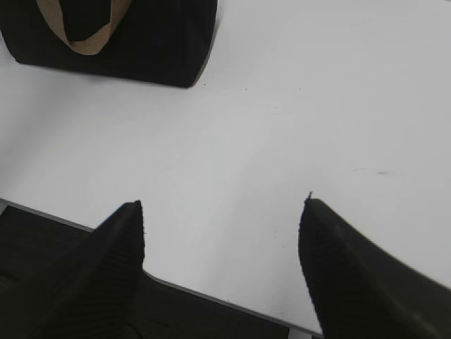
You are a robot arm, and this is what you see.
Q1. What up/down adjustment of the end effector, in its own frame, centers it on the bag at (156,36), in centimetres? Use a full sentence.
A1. The gripper's vertical error to the bag at (156,36), expressed in its own frame, is 3.4 cm up.

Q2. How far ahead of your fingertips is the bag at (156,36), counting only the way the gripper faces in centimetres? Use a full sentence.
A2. The axial distance from the jaws to the bag is 31.9 cm.

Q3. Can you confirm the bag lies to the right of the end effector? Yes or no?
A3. no

